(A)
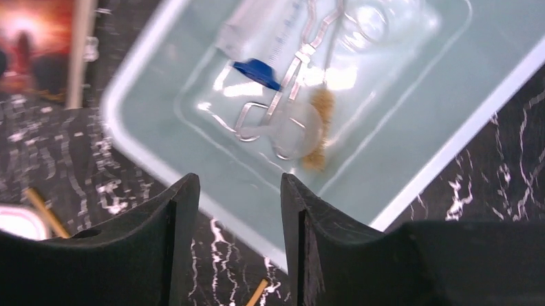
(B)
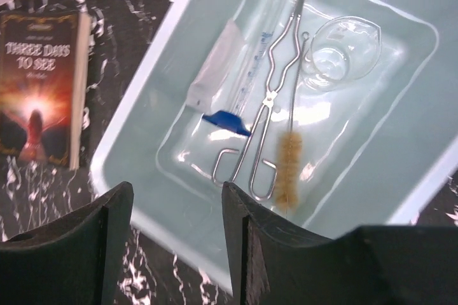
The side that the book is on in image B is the left.
